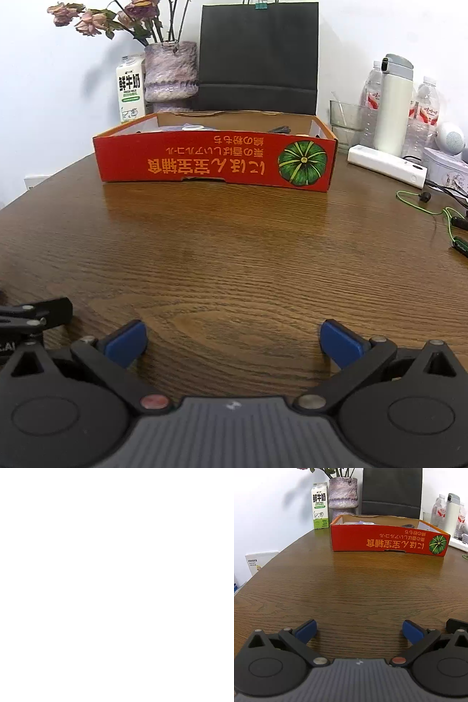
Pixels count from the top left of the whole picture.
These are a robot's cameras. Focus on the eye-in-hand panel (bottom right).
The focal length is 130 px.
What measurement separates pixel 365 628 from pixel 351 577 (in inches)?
4.33

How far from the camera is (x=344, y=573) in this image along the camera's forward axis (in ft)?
0.825

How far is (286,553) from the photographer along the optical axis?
0.355 metres

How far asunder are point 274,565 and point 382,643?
0.987ft

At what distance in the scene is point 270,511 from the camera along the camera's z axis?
2.122 ft

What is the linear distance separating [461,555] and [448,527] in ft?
0.594

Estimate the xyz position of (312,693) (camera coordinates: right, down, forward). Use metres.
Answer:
(-0.015, 0.041, 0.037)

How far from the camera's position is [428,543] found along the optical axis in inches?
11.81

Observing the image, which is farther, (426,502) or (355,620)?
(426,502)

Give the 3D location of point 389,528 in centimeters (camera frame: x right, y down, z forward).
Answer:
(8.7, -13.2, 28.7)

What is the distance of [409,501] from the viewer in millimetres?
438

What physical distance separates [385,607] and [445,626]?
9.1 centimetres

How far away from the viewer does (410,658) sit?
0.058m

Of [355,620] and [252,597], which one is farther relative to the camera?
[252,597]

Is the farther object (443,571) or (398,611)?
(443,571)

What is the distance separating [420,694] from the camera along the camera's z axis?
3.3 cm

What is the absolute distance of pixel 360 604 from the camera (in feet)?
0.605
